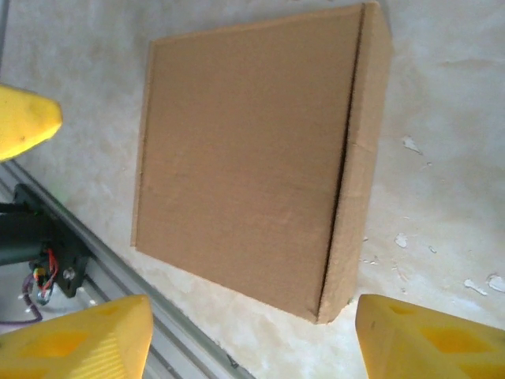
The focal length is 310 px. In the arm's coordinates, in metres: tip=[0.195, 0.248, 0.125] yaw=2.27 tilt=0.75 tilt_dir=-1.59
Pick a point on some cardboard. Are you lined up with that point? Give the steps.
Cardboard: pixel (262, 118)
Where the gripper would land if it went straight down: (332, 268)
Error right in the picture ≈ -0.037 m
Error up in the picture ≈ 0.077 m
Picture right, in the arm's axes = (cos(yaw), sin(yaw)) = (cos(2.27), sin(2.27)) = (-0.644, 0.765)
Picture up, in the arm's axes = (-sin(yaw), cos(yaw)) = (-0.765, -0.644)
Move = error right × picture right + error up × picture up = -0.037 × (-0.644, 0.765) + 0.077 × (-0.765, -0.644) = (-0.035, -0.078) m
Goal = tip + move = (0.195, 0.248) + (-0.035, -0.078) = (0.160, 0.170) m
Distance to move = √((-0.035)² + (-0.078)²) = 0.085 m
Lined up (within 0.02 m)? 0.085 ≥ 0.02, so no
